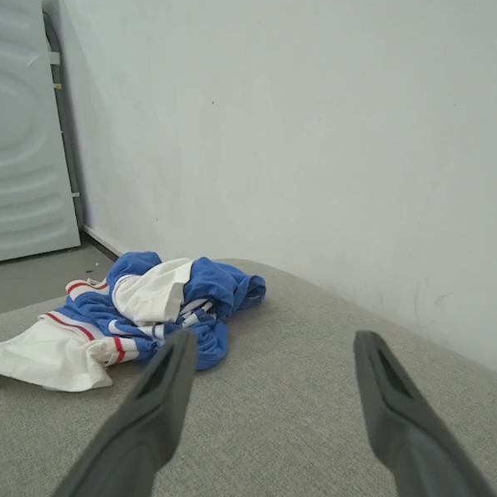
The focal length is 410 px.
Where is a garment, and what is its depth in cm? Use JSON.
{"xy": [155, 298], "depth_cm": 35.8}
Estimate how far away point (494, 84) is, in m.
0.431
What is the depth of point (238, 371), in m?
0.348
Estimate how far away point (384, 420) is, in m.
0.082
